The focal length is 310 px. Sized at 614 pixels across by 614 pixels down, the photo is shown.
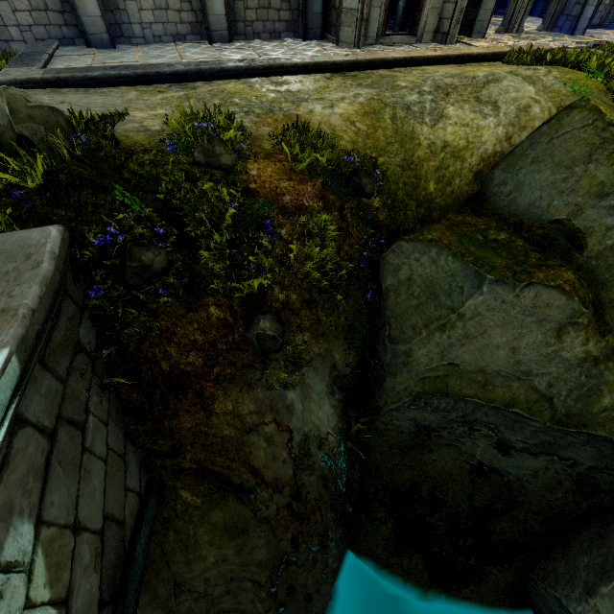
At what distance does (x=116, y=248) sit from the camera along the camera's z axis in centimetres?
412

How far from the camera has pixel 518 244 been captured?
18.1ft

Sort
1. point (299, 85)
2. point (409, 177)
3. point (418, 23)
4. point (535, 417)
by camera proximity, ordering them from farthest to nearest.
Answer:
1. point (418, 23)
2. point (299, 85)
3. point (409, 177)
4. point (535, 417)

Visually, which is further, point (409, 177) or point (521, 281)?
point (409, 177)

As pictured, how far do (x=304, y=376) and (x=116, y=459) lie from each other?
3.02m

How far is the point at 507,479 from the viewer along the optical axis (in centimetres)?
669

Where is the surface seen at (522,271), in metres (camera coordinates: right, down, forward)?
(3.34, -0.56, 4.75)

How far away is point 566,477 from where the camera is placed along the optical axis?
595 cm

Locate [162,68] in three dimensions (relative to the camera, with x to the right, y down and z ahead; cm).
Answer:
(-340, -562, 724)

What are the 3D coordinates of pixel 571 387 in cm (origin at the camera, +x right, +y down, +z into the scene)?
(436, 132, 507)

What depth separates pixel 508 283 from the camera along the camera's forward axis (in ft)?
15.5

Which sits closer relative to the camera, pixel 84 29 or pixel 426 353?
pixel 426 353

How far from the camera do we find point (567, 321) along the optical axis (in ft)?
15.4

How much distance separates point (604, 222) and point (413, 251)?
2.84 meters

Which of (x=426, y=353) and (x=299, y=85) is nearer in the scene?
(x=426, y=353)

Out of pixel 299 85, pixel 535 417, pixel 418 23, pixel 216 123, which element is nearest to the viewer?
pixel 535 417

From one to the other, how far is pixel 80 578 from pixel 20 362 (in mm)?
1818

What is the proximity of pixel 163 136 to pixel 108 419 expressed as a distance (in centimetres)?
460

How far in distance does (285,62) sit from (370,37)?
4.30 m

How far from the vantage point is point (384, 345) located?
6410 mm

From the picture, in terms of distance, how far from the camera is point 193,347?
476 centimetres

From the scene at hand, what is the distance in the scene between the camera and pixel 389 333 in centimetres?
625

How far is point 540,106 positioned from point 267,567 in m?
11.2
